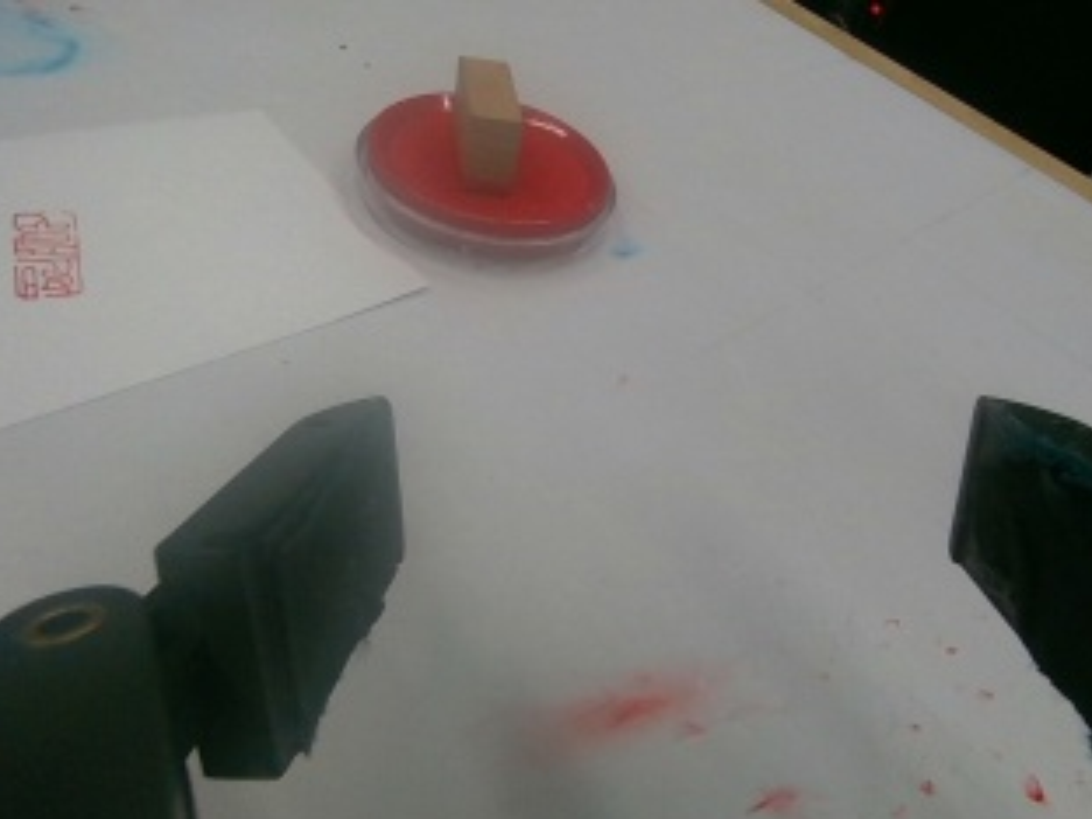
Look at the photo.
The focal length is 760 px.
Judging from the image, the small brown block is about 3.9 centimeters long.
